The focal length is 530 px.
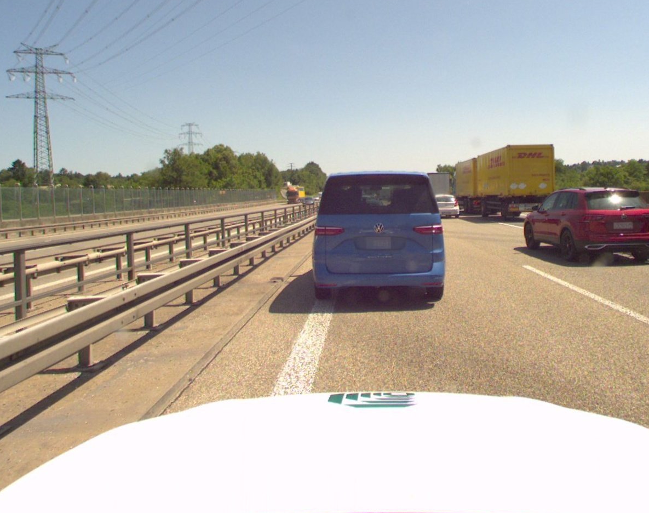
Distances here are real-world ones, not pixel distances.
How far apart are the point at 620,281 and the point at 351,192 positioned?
493 centimetres

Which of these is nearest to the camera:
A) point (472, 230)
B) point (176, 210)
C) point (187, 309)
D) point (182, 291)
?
point (182, 291)

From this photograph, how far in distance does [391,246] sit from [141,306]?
3379mm

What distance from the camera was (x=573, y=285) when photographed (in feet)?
27.8

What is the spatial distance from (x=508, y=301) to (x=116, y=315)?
5.18m

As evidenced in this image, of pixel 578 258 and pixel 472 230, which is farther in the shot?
pixel 472 230

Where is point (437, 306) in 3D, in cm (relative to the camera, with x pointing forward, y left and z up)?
(718, -155, -65)

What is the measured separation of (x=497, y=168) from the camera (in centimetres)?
2918

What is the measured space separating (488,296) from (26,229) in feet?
121

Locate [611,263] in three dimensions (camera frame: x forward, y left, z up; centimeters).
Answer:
(1080, -605, -14)

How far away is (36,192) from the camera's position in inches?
1582

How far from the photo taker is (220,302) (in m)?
7.57

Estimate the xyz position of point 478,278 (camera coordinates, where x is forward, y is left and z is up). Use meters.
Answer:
(9.41, -2.78, -0.38)

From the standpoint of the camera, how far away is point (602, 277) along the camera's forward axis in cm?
917

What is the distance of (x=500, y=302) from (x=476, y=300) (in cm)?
36

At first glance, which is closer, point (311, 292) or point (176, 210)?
point (311, 292)

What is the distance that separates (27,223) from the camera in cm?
3895

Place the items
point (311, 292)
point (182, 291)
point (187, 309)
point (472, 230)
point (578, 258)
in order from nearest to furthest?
point (182, 291), point (187, 309), point (311, 292), point (578, 258), point (472, 230)

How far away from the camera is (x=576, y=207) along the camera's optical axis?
440 inches

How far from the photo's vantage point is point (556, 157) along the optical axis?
88.3ft

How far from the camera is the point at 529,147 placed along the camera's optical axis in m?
27.0

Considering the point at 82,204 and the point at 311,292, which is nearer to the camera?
the point at 311,292

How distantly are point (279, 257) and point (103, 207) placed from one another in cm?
4208
